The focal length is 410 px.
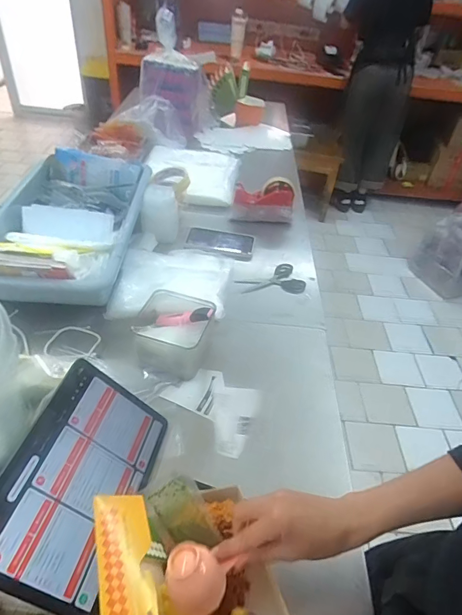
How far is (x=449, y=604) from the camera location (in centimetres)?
32.2

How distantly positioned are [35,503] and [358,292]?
2.07 meters

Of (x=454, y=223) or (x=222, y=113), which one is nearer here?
(x=222, y=113)

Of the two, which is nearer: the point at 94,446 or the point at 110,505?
the point at 110,505

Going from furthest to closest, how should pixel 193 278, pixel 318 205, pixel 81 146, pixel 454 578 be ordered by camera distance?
pixel 318 205 → pixel 81 146 → pixel 193 278 → pixel 454 578

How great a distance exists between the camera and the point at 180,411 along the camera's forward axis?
62.0 cm

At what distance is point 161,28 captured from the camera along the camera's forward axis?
1.54 m

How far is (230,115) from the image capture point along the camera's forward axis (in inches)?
69.35

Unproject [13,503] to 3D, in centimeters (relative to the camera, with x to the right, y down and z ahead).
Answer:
(-22.4, 20.2, 41.9)

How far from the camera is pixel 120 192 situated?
1.01m

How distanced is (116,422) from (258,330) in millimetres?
332

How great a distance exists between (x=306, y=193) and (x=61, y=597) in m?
2.69

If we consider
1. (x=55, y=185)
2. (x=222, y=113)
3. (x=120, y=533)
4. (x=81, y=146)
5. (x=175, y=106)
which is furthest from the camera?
(x=222, y=113)

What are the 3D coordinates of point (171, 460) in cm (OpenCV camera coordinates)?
(-8.3, 21.4, 56.7)

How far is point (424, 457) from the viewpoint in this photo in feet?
5.32

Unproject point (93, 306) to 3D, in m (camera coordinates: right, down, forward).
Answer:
(-0.263, -0.002, 0.774)

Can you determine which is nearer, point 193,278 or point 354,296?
point 193,278

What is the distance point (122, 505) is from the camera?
1.275ft

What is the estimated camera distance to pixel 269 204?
42.55 inches

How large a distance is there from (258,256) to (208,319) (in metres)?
0.34

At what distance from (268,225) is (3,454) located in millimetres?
827

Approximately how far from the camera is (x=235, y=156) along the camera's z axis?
144.3 centimetres

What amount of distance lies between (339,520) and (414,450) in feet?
4.74
